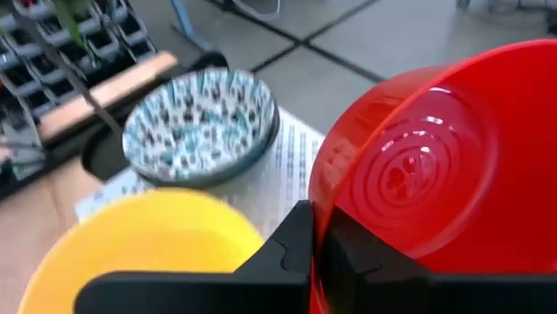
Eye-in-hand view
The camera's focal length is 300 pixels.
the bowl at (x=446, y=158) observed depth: 136 millimeters
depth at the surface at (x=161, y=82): 613 millimeters
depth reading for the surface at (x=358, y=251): 66 millimeters
